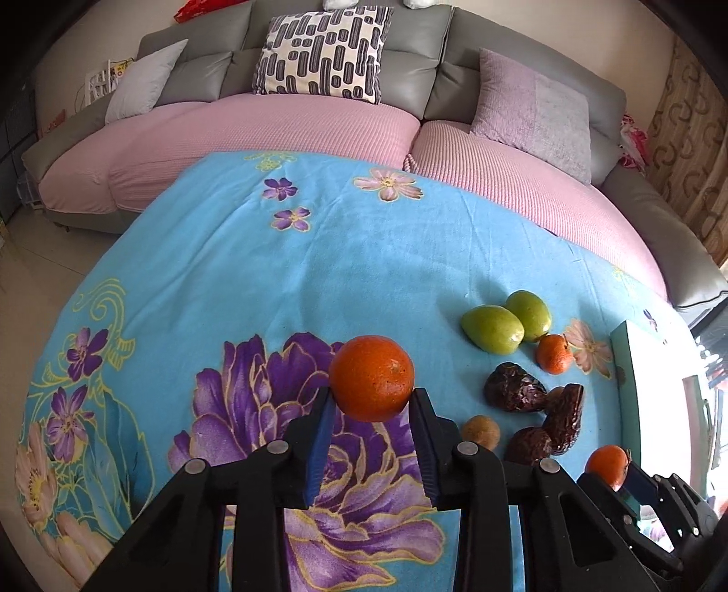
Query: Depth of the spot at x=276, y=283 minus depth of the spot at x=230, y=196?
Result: -5.1 cm
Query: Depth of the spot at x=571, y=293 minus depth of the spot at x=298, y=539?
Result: 15.8 cm
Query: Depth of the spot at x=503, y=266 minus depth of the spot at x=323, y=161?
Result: -5.8 cm
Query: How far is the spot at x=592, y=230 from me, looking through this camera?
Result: 40.5 cm
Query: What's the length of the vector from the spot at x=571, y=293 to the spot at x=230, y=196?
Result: 42.0 cm
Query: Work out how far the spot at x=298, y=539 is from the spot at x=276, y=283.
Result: 18.4 cm
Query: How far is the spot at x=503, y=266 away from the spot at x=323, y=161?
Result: 26.8 cm
